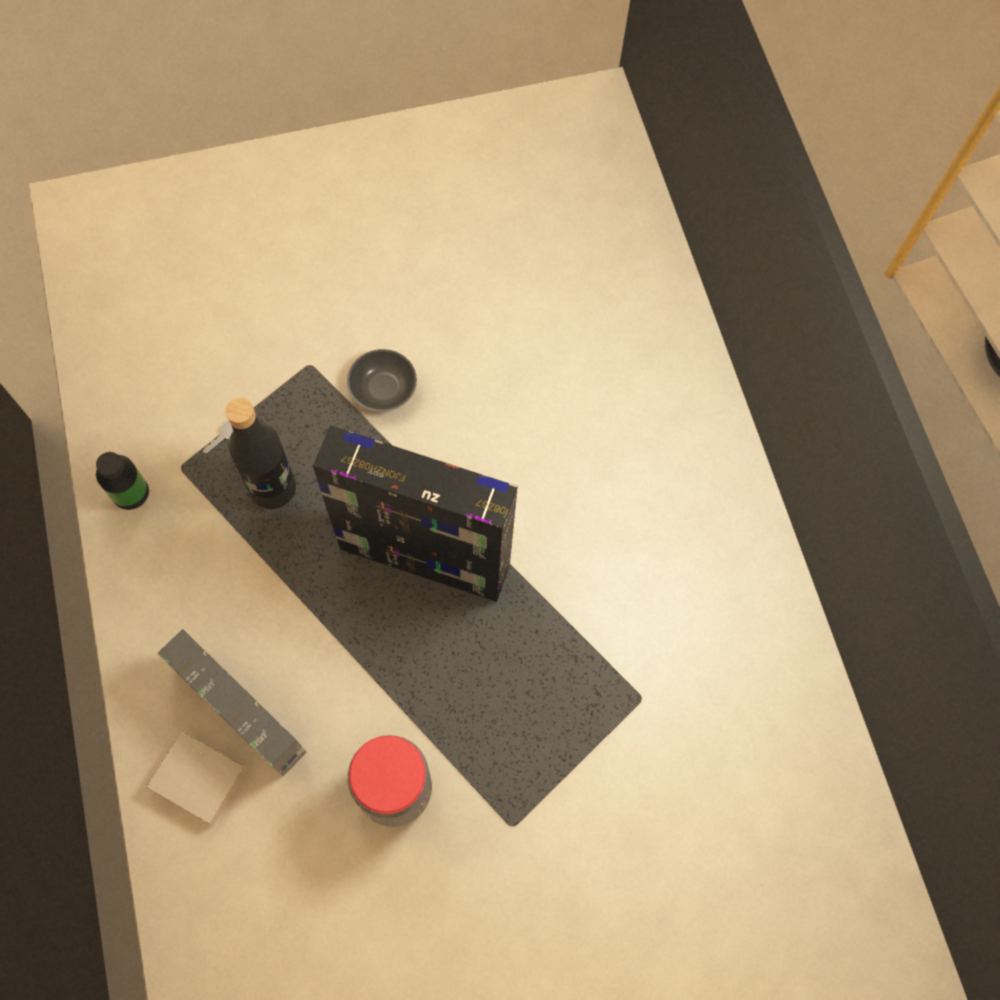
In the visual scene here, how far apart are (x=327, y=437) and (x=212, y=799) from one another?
448 mm

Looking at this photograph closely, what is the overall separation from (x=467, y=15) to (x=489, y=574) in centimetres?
176.6

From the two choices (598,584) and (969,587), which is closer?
(969,587)

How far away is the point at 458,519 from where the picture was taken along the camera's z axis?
121.9 centimetres

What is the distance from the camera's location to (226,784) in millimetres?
1350

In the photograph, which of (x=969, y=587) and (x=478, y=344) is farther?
(x=478, y=344)

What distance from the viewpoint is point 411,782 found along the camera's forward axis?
1.26 metres

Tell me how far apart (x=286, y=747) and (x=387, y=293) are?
0.64 m

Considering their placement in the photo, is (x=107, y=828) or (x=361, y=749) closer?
(x=361, y=749)

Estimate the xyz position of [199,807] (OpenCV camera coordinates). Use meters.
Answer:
(-0.343, 0.350, 1.340)

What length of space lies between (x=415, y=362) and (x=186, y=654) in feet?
1.62

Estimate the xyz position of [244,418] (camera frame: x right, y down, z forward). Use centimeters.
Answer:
(-27.9, -8.9, 128.4)

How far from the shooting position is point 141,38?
8.604 ft

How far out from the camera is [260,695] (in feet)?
4.62

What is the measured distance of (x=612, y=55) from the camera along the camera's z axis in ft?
8.65

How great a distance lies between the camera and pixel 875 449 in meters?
1.21

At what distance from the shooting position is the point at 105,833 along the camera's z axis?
6.615ft

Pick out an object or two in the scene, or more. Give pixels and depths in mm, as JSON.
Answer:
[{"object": "key", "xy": [221, 437], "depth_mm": 1523}, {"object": "bowl", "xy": [381, 380], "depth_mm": 1558}]
